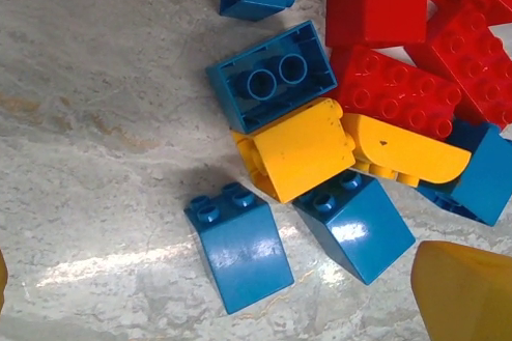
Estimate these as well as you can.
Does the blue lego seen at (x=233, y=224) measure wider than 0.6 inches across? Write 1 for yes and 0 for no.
1
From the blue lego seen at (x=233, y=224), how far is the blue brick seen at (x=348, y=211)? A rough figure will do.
Somewhere around 2 inches.
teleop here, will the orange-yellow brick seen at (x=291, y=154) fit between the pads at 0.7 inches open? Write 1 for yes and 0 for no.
0
